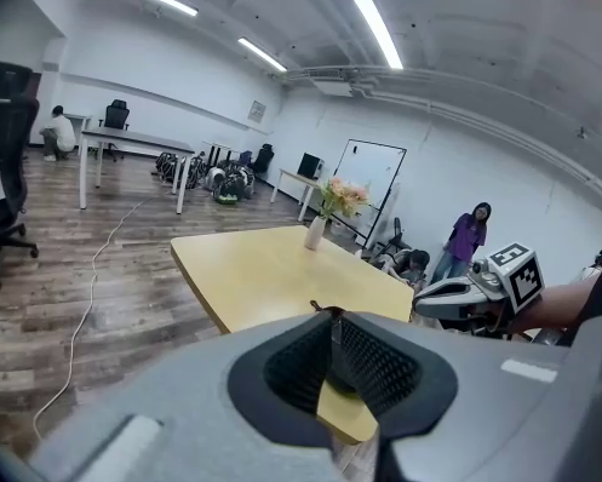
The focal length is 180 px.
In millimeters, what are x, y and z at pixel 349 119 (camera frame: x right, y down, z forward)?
(1030, -2802, 3553)

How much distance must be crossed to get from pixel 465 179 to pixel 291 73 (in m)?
4.84

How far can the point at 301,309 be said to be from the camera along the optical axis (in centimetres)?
41.4

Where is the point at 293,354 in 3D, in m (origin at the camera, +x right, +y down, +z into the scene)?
(-0.004, 0.049, 0.074)

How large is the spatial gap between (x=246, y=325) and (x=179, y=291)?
1.16 m

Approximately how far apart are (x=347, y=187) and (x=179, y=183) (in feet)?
10.84

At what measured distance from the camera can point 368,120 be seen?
326.4 cm

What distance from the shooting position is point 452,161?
2.32m

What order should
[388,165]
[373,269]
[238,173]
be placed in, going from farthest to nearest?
[238,173] → [388,165] → [373,269]

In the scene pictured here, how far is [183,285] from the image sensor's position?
1261 millimetres

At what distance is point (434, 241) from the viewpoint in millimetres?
2637

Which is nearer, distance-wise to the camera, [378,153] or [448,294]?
[448,294]

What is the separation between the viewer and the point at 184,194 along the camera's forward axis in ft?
8.86

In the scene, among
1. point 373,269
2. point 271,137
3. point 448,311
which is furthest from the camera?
point 271,137

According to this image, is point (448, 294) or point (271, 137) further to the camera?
point (271, 137)

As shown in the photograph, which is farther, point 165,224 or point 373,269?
point 165,224

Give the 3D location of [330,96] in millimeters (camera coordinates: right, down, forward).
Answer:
(619, -3743, 3859)

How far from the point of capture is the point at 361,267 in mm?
709

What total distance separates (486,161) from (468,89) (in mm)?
1360

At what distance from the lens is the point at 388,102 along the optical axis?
9.664 ft

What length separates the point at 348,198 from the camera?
1.899 ft

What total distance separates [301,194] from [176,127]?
3468mm

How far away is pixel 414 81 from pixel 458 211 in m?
2.67
